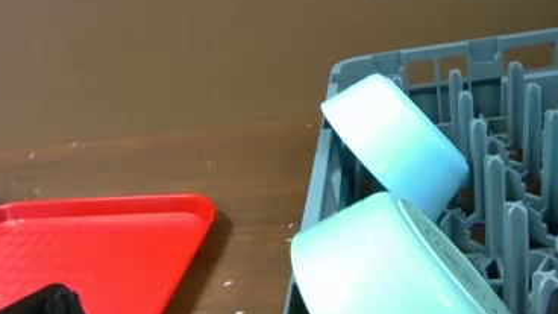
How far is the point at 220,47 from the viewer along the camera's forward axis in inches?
24.28

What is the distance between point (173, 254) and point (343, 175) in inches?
7.24

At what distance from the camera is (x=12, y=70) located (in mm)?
701

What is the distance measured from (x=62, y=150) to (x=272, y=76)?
1.082 ft

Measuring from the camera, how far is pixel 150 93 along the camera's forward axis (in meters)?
0.672

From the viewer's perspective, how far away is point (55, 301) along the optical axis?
0.297ft

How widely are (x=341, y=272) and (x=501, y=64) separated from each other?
15.02 inches

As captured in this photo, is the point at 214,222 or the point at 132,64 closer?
the point at 214,222

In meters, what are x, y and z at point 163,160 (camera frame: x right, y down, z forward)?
(-0.143, 0.003, 0.624)

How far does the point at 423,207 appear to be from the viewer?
1.029ft

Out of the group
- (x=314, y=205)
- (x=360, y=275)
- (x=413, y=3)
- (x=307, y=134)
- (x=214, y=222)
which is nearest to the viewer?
(x=360, y=275)

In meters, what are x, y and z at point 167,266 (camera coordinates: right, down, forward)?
(-0.094, 0.092, 0.431)

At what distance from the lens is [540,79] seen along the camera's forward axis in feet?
1.471

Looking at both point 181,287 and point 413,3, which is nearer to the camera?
point 181,287

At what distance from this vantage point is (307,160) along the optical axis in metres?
0.543

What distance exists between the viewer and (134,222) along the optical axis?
507mm

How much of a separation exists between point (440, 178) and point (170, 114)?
1.490 ft

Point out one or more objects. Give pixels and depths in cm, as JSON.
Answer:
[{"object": "mint-green bowl", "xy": [414, 298], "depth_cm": 16.4}]
